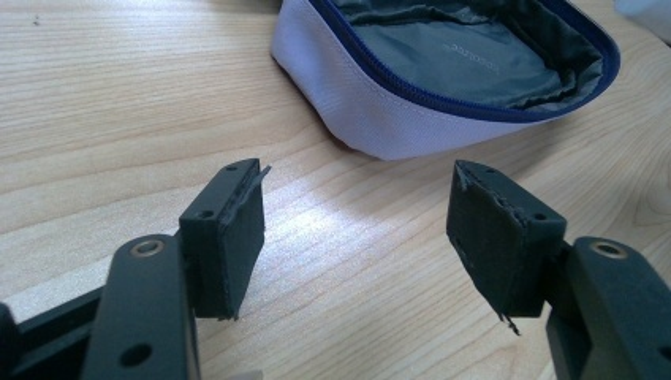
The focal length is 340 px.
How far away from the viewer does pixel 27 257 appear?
0.101 m

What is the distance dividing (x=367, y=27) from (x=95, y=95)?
148 millimetres

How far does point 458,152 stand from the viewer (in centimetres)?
18.9

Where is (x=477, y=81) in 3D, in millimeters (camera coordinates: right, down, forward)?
(90, -70, 219)

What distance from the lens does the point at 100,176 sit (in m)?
0.119

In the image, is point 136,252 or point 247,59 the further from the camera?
point 247,59

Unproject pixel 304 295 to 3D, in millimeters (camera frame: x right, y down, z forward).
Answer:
(-11, 37, 122)

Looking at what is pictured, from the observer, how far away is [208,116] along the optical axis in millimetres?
147

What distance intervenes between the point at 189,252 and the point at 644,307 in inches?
3.19

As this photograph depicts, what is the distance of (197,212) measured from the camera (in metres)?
0.074

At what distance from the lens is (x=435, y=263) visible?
0.484 ft

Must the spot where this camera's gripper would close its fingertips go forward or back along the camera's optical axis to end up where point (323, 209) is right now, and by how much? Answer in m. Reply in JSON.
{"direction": "forward", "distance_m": 0.035}

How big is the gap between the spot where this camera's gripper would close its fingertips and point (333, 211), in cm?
3.9

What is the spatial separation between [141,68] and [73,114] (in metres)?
0.035

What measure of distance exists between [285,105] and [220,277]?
0.108m

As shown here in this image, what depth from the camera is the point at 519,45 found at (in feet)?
0.858

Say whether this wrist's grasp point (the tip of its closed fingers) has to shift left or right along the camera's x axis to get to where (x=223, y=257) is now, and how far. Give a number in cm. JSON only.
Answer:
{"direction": "left", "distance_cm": 2.9}

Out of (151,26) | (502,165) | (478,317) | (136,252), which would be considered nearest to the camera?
(136,252)

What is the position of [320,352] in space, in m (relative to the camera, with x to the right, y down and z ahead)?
(-0.005, 0.054, 0.114)

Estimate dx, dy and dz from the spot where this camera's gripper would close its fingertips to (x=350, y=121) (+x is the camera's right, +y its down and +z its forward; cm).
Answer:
(0.2, -2.4, 3.7)

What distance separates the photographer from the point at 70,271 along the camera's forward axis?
102mm

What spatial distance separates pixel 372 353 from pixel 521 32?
27.0cm

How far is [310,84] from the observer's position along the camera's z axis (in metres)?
0.160

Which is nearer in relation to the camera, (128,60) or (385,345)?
(385,345)

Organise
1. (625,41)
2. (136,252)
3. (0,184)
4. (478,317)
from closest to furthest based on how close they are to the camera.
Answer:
(136,252), (0,184), (478,317), (625,41)

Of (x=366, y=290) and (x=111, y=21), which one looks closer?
(x=366, y=290)
